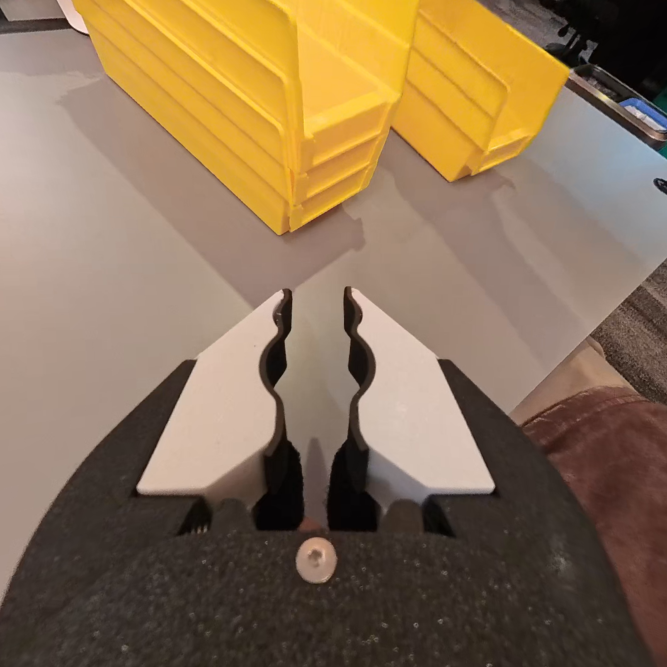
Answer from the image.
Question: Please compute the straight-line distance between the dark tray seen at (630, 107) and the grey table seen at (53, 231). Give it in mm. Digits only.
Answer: 1740

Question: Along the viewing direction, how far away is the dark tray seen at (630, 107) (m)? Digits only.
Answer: 1.204

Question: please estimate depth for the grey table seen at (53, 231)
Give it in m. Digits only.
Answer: 0.239

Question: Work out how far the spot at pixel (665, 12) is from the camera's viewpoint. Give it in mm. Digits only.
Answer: 1284

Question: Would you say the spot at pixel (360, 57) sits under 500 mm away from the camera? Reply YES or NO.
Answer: YES

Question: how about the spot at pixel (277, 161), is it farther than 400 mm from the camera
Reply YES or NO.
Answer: NO

